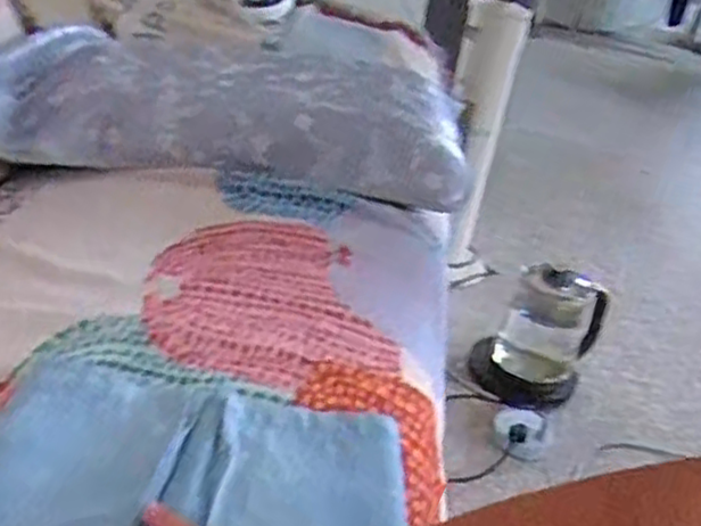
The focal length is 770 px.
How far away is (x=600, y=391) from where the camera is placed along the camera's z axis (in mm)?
1480

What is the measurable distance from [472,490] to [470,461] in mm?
44

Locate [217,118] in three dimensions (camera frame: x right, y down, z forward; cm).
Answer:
(-16.9, -18.4, 97.5)

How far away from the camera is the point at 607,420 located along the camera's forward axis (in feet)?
4.614

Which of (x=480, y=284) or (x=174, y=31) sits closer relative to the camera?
(x=174, y=31)

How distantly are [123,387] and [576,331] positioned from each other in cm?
100.4

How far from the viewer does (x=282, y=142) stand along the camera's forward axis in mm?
981

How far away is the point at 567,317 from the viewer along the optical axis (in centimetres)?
137.4

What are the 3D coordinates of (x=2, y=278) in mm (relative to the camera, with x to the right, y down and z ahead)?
(-337, 15, 737)

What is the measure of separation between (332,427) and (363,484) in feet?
0.162

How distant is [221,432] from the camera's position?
0.560 meters

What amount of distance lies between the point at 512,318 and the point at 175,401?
95.1 cm

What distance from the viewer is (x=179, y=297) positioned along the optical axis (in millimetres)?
728

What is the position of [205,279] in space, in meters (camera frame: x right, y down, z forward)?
(-0.147, 0.017, 0.775)

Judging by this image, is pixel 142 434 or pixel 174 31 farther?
pixel 174 31

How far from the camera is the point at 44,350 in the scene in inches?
24.84

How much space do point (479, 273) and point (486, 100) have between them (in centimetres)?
39.8

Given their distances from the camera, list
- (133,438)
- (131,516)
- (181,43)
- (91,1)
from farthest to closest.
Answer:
(91,1) → (181,43) → (133,438) → (131,516)

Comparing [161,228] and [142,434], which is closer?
[142,434]

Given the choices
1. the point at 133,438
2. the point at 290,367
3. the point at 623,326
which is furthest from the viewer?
the point at 623,326

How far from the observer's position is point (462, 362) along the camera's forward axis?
1.507 metres

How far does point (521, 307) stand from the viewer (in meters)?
1.403

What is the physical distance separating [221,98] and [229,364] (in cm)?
46.8
